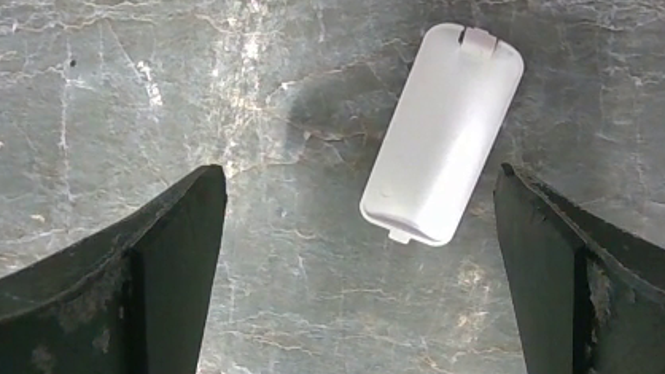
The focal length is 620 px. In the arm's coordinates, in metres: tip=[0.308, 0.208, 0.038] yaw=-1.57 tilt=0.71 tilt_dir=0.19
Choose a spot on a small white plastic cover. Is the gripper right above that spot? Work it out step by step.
Small white plastic cover: pixel (466, 74)
Where the gripper would land: (371, 152)
Offset right in the picture ~ 0.026 m
Offset up in the picture ~ 0.022 m
Picture right, in the arm's axes = (cos(yaw), sin(yaw)) = (cos(-1.57), sin(-1.57)) = (0.001, -1.000)
Picture up, in the arm's axes = (-sin(yaw), cos(yaw)) = (1.000, 0.001)
Move = offset right * picture right + offset up * picture up = 0.026 * (0.001, -1.000) + 0.022 * (1.000, 0.001) = (0.022, -0.026) m
Goal = tip + move = (0.308, 0.208) + (0.022, -0.026) = (0.330, 0.182) m
Distance to move = sqrt(0.022**2 + (-0.026)**2) = 0.034 m
Lined up (within 0.02 m)? 0.034 >= 0.02, so no
